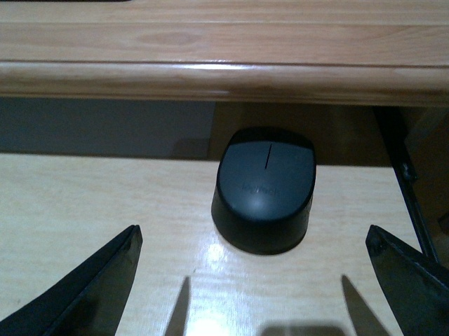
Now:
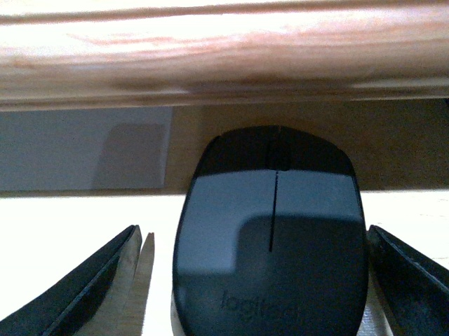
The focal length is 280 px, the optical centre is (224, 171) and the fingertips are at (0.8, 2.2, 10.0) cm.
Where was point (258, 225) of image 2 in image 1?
[260, 160]
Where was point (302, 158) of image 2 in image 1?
[286, 138]
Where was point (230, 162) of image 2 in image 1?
[246, 138]
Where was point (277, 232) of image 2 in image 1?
[269, 163]
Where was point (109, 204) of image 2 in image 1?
[177, 164]
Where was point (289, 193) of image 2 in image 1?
[277, 150]
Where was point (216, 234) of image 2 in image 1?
[239, 163]
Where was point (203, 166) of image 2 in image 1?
[233, 141]
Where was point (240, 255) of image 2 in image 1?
[251, 171]
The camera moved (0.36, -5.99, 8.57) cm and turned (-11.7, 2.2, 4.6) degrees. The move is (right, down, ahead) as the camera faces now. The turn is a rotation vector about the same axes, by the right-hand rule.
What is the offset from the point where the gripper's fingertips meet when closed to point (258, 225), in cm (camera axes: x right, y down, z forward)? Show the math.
Match in image 1: (260, 160)
Lens distortion: small
With the camera's turn undone = (260, 160) rotated by (11.7, -2.2, -4.6) degrees = (247, 99)
Shift in y = 99 − 225 = -126 px
Pixels from centre = 99 − 171 = -72 px
Depth = (focal length × move down − pixels from centre × move ahead) / shift = (280 × (-5.99) − (-72) × 8.57) / (-126) = (-1677.2 − (-617.04)) / (-126) = -1060.16 / (-126) = 8.4 cm
Right of the camera = (x − centre x) × depth / focal length = (258 − 224) × 8.4 / 280 = 1.0 cm
Down from the camera = (y − centre y) × depth / focal length = (225 − 171) × 8.4 / 280 = 1.6 cm
Offset = (right, down, depth) − fingertips = (1.0, 1.6, 8.4) − (0.8, 2.2, 10.0) = (0.2, -0.6, -1.6) cm
Between the fingers? maybe
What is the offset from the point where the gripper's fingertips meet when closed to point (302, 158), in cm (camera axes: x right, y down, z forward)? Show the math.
Match in image 1: (286, 138)
Lens distortion: small
With the camera's turn undone = (286, 138) rotated by (11.7, -2.2, -4.6) degrees = (272, 74)
Shift in y = 74 − 158 = -84 px
Pixels from centre = 74 − 171 = -97 px
Depth = (focal length × move down − pixels from centre × move ahead) / shift = (280 × (-5.99) − (-97) × 8.57) / (-84) = (-1677.2 − (-831.29)) / (-84) = -845.91 / (-84) = 10.1 cm
Right of the camera = (x − centre x) × depth / focal length = (302 − 224) × 10.1 / 280 = 2.8 cm
Down from the camera = (y − centre y) × depth / focal length = (158 − 171) × 10.1 / 280 = -0.5 cm
Offset = (right, down, depth) − fingertips = (2.8, -0.5, 10.1) − (0.8, 2.2, 10.0) = (2.0, -2.7, 0.1) cm
Between the fingers? no
